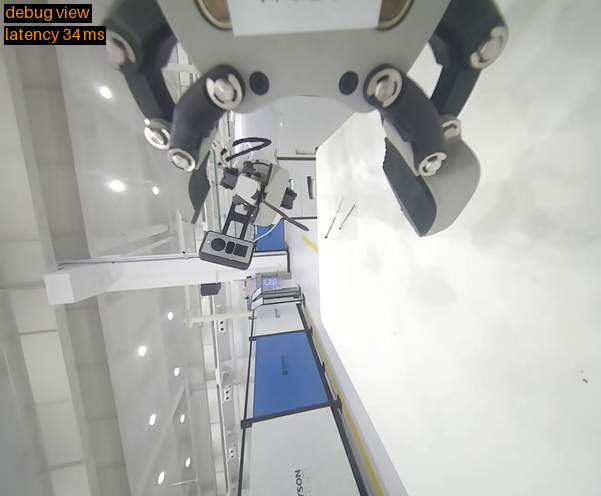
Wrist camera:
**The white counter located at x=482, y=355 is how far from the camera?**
0.18 metres

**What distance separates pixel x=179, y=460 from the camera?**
4.31 metres

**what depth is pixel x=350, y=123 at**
0.42 metres

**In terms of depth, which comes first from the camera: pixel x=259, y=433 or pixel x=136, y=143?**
Pixel x=259, y=433

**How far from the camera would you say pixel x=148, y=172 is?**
4.04 metres

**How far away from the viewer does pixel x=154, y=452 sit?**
3.72 metres

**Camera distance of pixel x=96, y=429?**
2.88 metres

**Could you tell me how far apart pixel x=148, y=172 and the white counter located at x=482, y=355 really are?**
5.13 metres

